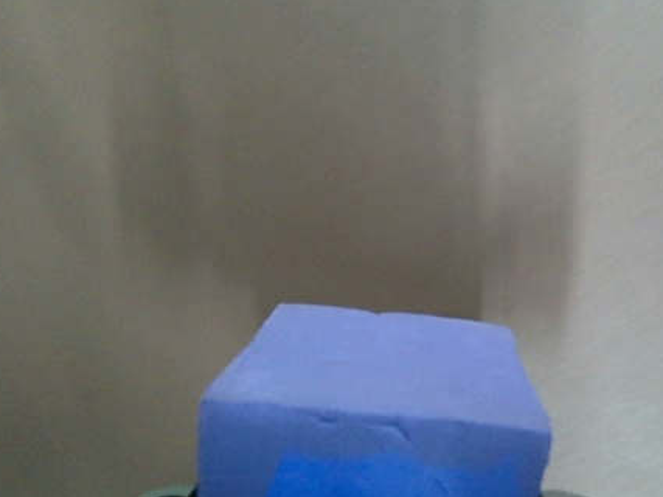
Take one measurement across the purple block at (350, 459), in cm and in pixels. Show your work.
True size ≈ 6.1 cm
Edges: (199, 459), (547, 459)
Apparent size = 547 - 199 = 348 px
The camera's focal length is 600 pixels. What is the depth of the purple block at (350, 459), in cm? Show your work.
Depth = focal length · true size / apparent size = 600 · 6.1 / 348 = 10.5 cm
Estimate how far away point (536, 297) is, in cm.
18.6
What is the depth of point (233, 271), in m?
0.199
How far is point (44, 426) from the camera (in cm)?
21.9
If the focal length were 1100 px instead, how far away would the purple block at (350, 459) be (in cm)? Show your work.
Depth = focal length · true size / apparent size = 1100 · 6.1 / 348 = 19.3 cm
